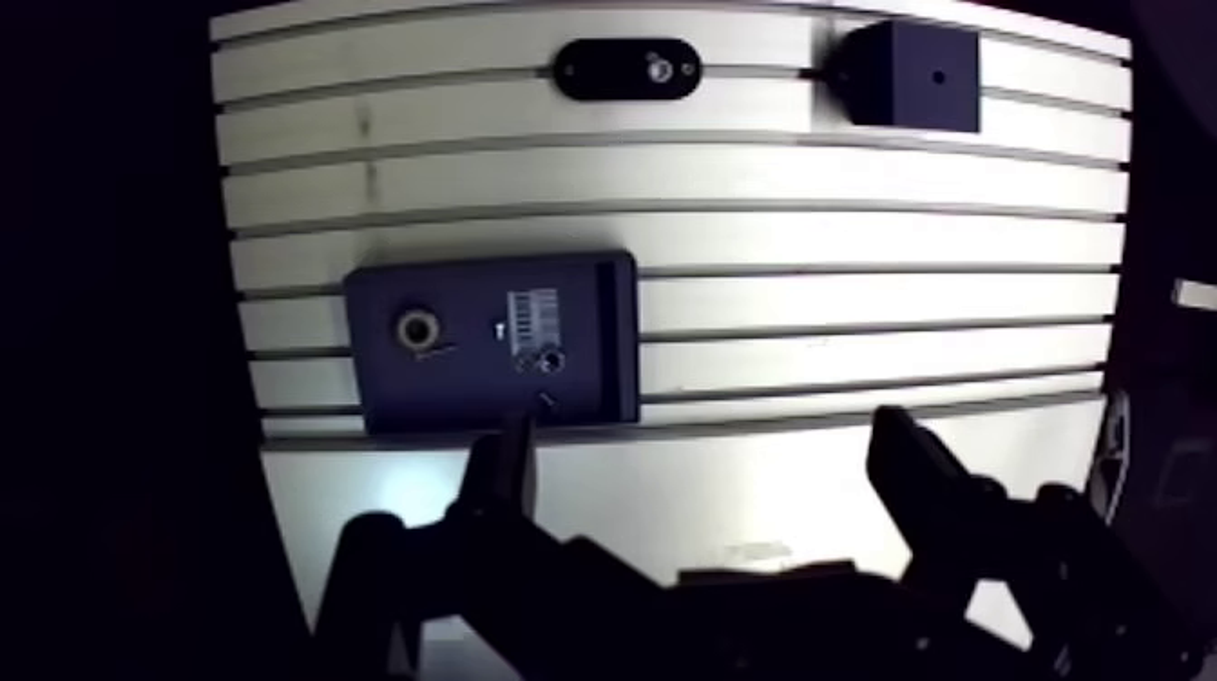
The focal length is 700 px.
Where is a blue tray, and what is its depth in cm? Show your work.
Position in the image: (627, 345)
Endpoints: (349, 351), (639, 335)
Size in pixels = sqrt((639 - 349)^2 + (351 - 335)^2) = 290 px
Real size ≈ 21.2 cm
Distance = focal length * real size / size in pixels = 700 * 21.2 / 290 = 51.2 cm
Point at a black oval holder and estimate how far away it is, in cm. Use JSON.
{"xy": [598, 67], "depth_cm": 45.4}
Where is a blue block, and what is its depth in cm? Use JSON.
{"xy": [895, 102], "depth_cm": 40.9}
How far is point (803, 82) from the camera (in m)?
0.471
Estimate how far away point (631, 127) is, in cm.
48.0
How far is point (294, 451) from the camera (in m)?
0.532
